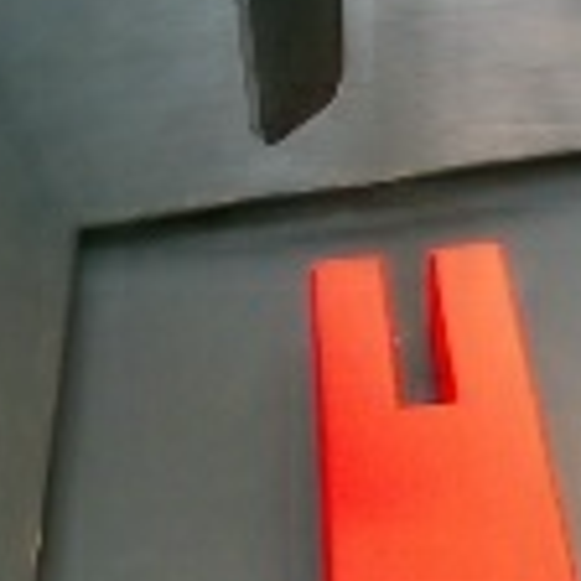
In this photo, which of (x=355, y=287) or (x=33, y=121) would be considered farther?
(x=33, y=121)

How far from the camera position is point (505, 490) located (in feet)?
0.683

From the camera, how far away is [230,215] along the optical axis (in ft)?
1.059

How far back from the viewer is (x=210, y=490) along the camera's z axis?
0.820ft

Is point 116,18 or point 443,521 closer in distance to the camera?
point 443,521

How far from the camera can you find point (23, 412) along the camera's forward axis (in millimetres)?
255

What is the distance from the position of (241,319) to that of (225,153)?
5.0 cm

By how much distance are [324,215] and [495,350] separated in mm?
99

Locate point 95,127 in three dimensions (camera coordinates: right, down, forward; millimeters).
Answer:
(-69, -43, 313)

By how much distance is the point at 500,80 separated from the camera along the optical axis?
0.310 metres

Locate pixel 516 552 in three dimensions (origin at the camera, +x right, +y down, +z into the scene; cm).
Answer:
(5.7, 5.0, 19.7)

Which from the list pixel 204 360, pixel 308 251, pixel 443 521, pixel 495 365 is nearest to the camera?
pixel 443 521

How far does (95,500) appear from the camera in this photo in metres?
0.253

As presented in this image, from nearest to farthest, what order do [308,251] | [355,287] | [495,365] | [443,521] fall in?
1. [443,521]
2. [495,365]
3. [355,287]
4. [308,251]

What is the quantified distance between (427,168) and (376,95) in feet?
0.092

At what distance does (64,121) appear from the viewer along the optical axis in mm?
314

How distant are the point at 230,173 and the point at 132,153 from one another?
0.036 m

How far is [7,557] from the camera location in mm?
227

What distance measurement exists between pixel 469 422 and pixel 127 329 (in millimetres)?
128

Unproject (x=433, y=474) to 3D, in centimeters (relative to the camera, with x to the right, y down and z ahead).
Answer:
(3.8, 3.7, 21.4)

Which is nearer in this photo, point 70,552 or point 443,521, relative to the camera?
point 443,521

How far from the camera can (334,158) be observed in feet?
1.018

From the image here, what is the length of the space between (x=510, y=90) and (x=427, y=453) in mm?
137
